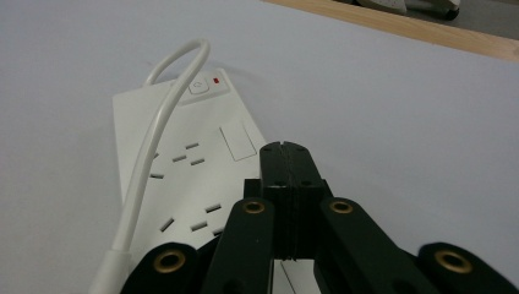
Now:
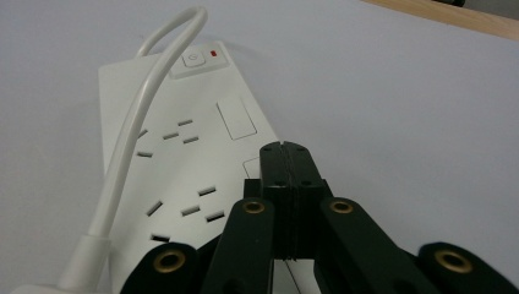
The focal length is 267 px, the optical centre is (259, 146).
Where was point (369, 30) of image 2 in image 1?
[359, 50]
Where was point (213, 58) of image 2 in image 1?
[216, 85]
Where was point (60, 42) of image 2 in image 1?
[75, 71]
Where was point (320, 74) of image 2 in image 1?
[314, 94]
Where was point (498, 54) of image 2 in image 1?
[480, 71]
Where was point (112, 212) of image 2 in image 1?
[131, 229]
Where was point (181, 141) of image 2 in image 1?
[189, 163]
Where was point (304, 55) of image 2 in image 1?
[299, 77]
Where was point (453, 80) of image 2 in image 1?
[438, 97]
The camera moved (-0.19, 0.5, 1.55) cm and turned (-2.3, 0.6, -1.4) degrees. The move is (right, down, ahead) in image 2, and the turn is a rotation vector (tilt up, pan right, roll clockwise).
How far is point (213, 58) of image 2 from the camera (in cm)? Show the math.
Same point in image 1: (216, 85)
Lens distortion: small
Without the rotation = (216, 85) rotated by (2.3, -0.6, 1.4) degrees = (214, 72)
Disparity in y = 72 - 58 = 14 px
Pixels from centre = 72 - 146 = -74 px
Depth = (focal length · move down - pixels from centre · move ahead) / disparity = (267 · 0.5 - (-74) · 1.55) / 14 = (133.5 - (-114.7)) / 14 = 248.2 / 14 = 17.7 cm
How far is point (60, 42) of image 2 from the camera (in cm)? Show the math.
Same point in image 1: (75, 71)
Lens distortion: small
Without the rotation = (75, 71) rotated by (2.3, -0.6, 1.4) degrees = (71, 54)
Disparity in y = 54 - 42 = 12 px
Pixels from centre = 54 - 146 = -92 px
Depth = (focal length · move down - pixels from centre · move ahead) / disparity = (267 · 0.5 - (-92) · 1.55) / 12 = (133.5 - (-142.6)) / 12 = 276.1 / 12 = 23.0 cm
